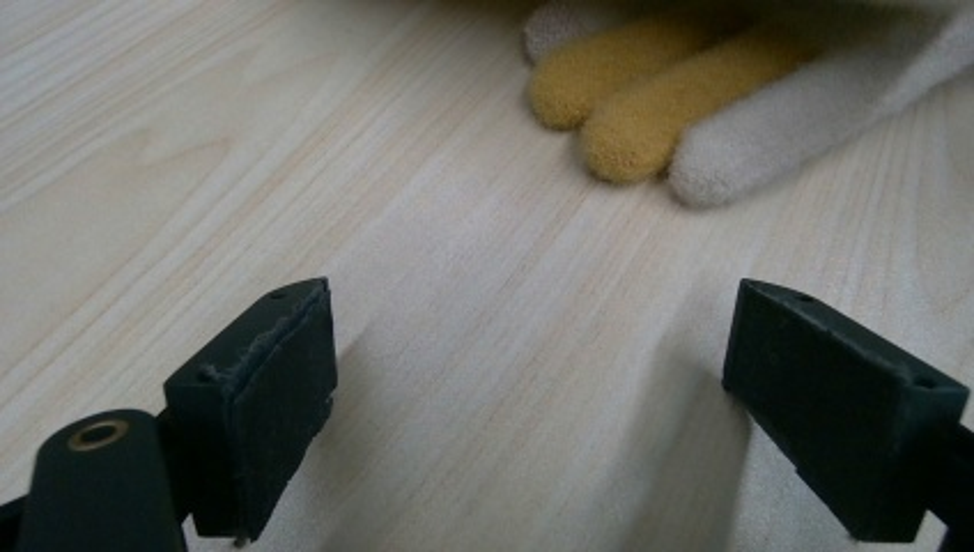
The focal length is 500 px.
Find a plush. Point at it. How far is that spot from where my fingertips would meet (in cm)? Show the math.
Where the fingertips would meet: pixel (529, 309), depth ≈ 11.4 cm
Plush: pixel (710, 90), depth ≈ 12.4 cm
Ahead = object depth - fingertip depth = 12.4 - 11.4 = 1.0 cm
Right of the fingertips ≈ 4.6 cm
Down from the fingertips ≈ -5.4 cm
Straight-line distance = √(ahead² + right² + down²) = √(1.0² + 4.6² + (-5.4)²) = 7.2 cm
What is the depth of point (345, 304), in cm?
11.1
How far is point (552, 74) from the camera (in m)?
0.129
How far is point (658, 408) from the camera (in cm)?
10.0
